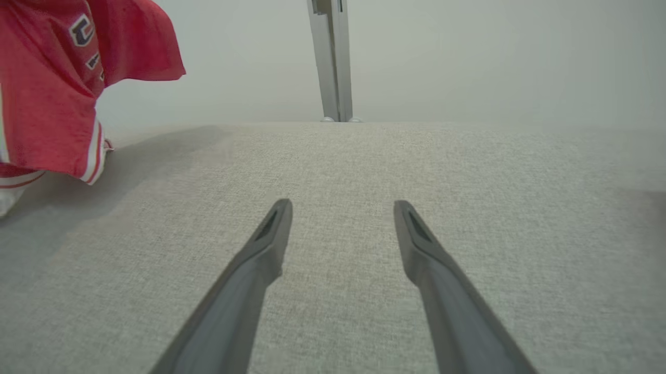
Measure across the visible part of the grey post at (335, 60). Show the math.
Real size ≈ 7.7 cm
Edges: (316, 62), (349, 59)
Apparent size = √((349 − 316)² + (62 − 59)²) = 33 px
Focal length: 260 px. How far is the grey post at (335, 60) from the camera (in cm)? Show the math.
Distance = focal length × real size ÷ apparent size = 260 × 7.7 ÷ 33 = 60.7 cm
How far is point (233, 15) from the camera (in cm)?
54.8
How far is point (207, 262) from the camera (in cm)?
17.9
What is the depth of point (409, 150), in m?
0.267
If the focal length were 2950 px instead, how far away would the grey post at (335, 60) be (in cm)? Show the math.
Distance = focal length × real size ÷ apparent size = 2950 × 7.7 ÷ 33 = 688.3 cm
